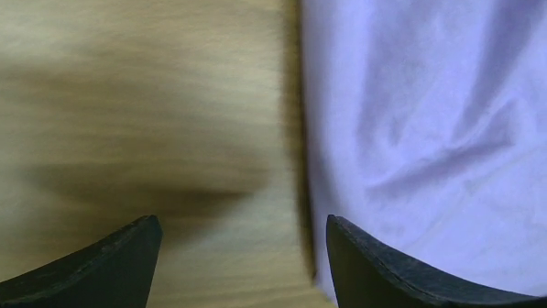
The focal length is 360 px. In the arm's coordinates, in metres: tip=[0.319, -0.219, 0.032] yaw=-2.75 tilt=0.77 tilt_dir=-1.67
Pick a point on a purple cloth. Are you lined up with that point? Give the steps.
Purple cloth: pixel (425, 49)
Where the gripper would land if lowered straight down: (228, 211)
Offset right in the image ≈ 0.110 m
Offset up in the image ≈ 0.075 m
Image right, in the arm's axes = (cos(yaw), sin(yaw)) = (cos(-2.75), sin(-2.75)) = (-0.924, -0.382)
Image up, in the arm's axes = (-sin(yaw), cos(yaw)) = (0.382, -0.924)
Move = offset right × image right + offset up × image up = 0.110 × (-0.924, -0.382) + 0.075 × (0.382, -0.924) = (-0.073, -0.111) m
Goal = tip + move = (0.319, -0.219) + (-0.073, -0.111) = (0.246, -0.330) m
Length of the move = √((-0.073)² + (-0.111)²) = 0.133 m
Lined up (within 0.02 m)? 0.133 ≥ 0.02, so no
